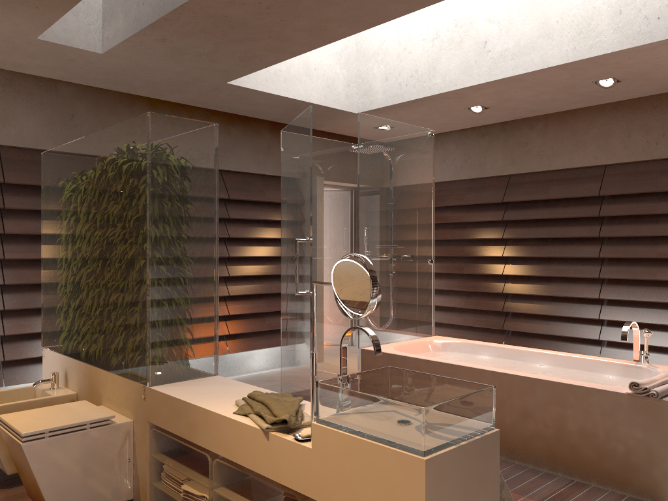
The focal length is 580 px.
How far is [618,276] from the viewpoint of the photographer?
5.19 m

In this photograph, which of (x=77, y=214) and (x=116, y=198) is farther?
(x=77, y=214)

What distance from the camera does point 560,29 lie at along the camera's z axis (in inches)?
159

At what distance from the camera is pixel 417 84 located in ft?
16.2

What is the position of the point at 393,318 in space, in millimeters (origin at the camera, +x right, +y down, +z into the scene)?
(452, 522, 4427)

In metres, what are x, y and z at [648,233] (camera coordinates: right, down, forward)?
(2.72, -0.14, 5.00)

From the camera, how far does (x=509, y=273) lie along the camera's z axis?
5966 millimetres

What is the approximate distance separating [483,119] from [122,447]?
14.7ft

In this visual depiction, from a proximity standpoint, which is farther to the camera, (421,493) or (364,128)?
(364,128)

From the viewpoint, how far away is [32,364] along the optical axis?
448cm

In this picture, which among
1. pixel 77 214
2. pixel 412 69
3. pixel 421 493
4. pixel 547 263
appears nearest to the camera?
pixel 421 493

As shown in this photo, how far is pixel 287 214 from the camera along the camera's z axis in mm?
4601

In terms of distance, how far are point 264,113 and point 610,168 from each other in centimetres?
326

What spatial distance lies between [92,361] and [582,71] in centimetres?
376

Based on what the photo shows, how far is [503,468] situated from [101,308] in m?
2.31

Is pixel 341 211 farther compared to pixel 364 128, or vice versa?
pixel 341 211

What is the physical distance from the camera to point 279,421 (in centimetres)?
192

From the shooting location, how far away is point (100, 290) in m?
2.90

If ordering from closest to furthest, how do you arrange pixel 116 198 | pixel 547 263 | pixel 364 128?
pixel 116 198, pixel 364 128, pixel 547 263

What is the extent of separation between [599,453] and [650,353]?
2.53 m

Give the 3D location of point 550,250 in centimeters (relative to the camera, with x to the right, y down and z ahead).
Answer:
(212, 0, 568)

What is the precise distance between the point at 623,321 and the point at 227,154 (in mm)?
4000

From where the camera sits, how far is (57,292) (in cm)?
335
